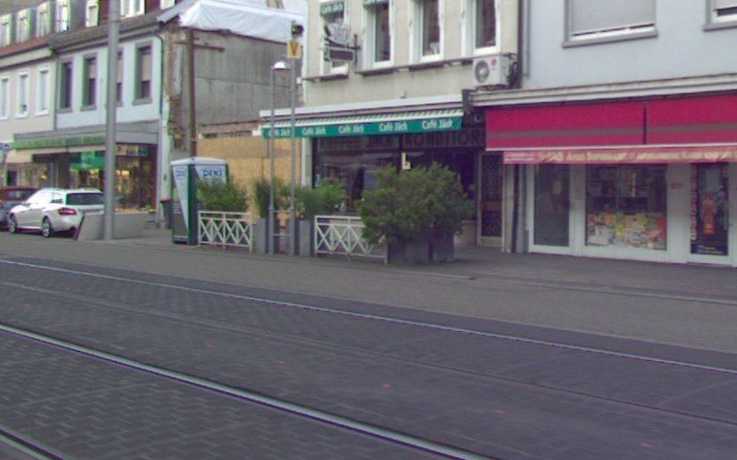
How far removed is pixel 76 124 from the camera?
39263mm

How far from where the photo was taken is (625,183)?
1835 centimetres

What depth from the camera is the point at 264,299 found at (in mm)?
12016

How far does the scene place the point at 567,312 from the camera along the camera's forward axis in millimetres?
11322

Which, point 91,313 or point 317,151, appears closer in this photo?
point 91,313

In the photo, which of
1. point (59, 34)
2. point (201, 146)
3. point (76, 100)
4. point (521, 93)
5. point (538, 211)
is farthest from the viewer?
point (59, 34)

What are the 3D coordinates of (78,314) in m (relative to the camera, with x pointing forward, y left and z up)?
(10.64, 3.10, -0.87)

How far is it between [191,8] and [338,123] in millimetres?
13268

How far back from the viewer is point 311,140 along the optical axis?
26.7 m

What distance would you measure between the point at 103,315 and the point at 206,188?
46.6ft

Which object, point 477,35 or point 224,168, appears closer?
point 477,35

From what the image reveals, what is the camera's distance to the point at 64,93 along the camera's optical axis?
40778 millimetres

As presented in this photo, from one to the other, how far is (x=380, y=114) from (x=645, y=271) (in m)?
8.28

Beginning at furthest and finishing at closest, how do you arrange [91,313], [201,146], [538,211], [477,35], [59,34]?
[59,34] > [201,146] > [477,35] > [538,211] > [91,313]

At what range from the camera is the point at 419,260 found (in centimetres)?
1841

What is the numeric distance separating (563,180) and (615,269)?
10.4 feet

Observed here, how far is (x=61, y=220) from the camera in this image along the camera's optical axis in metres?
29.3

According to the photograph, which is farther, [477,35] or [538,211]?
[477,35]

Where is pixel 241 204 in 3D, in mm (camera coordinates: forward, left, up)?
(24897, 3293, 699)

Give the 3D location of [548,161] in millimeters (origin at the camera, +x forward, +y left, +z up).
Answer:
(18097, -3687, 1361)

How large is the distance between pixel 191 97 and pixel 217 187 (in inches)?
328

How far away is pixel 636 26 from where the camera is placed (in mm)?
18106

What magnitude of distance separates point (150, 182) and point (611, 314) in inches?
1058
